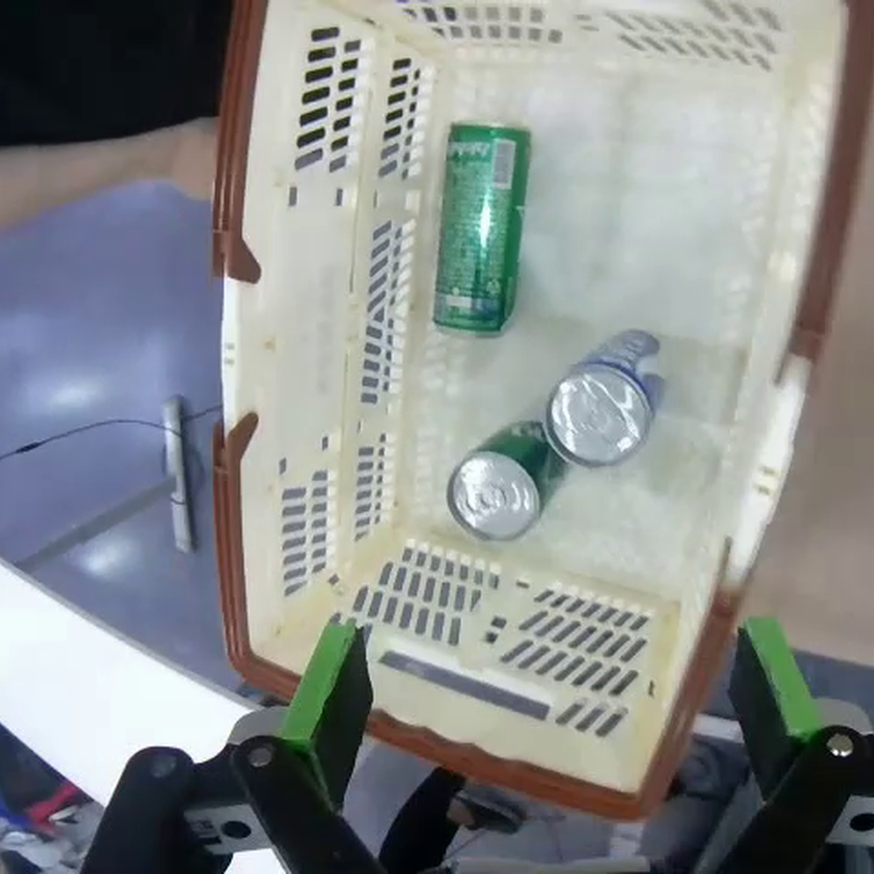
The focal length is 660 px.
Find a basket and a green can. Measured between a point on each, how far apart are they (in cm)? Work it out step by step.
Basket: pixel (332, 328), depth ≈ 36.3 cm
Green can: pixel (477, 226), depth ≈ 37.6 cm
Gap in the image plane ≈ 10.4 cm
Depth gap = 37.6 - 36.3 = 1.3 cm
Total distance = √(gap in the image plane² + depth gap²) = √(10.4² + 1.3²) = 10.5 cm
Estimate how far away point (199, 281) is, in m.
1.584
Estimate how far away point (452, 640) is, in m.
0.401
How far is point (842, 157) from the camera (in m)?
0.176
